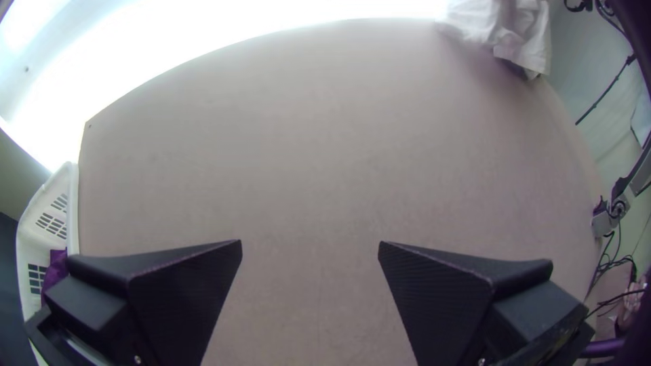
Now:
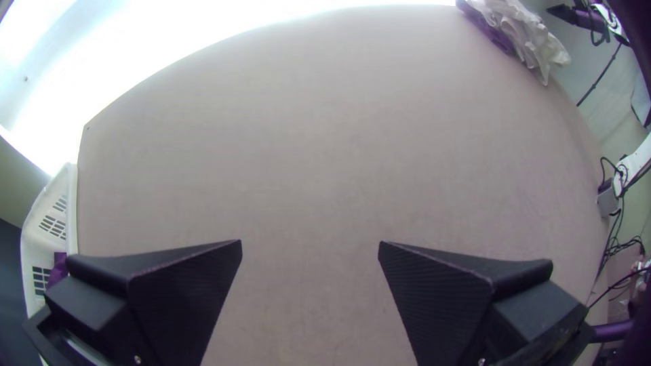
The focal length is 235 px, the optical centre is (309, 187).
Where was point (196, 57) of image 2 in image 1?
[208, 60]
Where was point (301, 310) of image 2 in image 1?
[317, 328]
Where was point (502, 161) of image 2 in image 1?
[507, 186]
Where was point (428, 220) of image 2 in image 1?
[438, 244]
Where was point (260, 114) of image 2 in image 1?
[277, 129]
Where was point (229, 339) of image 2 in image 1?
[245, 355]
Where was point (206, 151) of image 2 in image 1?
[221, 164]
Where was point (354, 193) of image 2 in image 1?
[371, 216]
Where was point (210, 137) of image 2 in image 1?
[225, 150]
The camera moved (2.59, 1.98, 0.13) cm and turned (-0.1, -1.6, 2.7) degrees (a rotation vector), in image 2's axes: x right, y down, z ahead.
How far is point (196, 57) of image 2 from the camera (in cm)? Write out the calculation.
Same point in image 1: (208, 60)
Lens distortion: too large to triangulate
Depth: about 33.0 cm
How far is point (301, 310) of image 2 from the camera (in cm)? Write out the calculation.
Same point in image 1: (317, 328)
Lens distortion: too large to triangulate
Depth: about 18.6 cm
